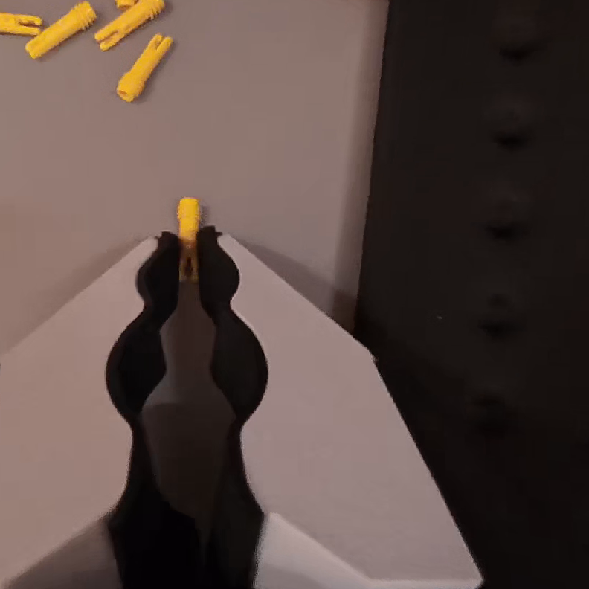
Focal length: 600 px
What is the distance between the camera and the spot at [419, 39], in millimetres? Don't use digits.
One hundred fifty-one millimetres.

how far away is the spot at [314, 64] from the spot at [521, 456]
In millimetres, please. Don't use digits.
One hundred eight millimetres.

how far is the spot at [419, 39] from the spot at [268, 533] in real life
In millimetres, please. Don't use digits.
One hundred twenty-four millimetres.

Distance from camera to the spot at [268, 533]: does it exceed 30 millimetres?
Yes.

